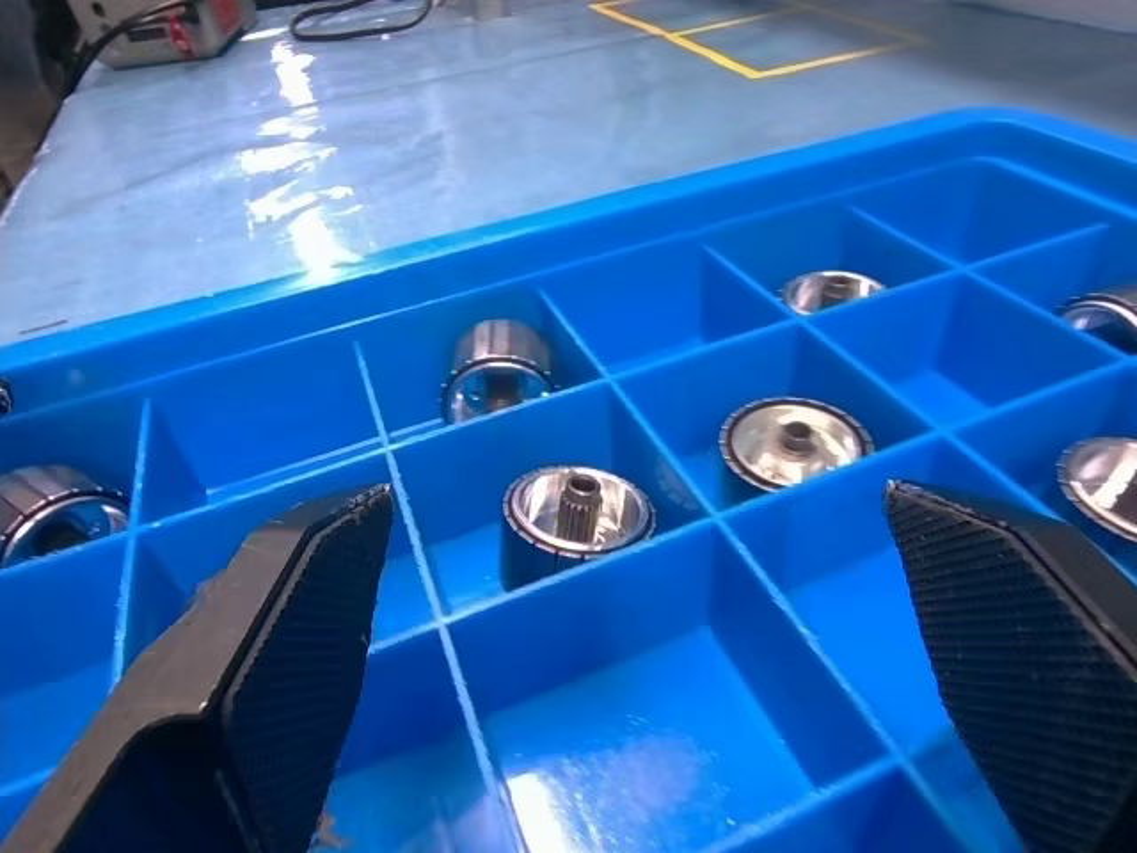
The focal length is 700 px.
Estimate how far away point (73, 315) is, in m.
0.304
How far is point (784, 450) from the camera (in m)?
0.168
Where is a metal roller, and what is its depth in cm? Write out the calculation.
Position in the image: (503, 363)
Endpoints: (448, 379), (548, 348)
Apparent size = sqrt((548 - 448)^2 + (379 - 348)^2) = 105 px
Real size: about 2.8 cm
Depth = focal length * real size / apparent size = 700 * 2.8 / 105 = 18.7 cm
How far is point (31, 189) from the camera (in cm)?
43.0
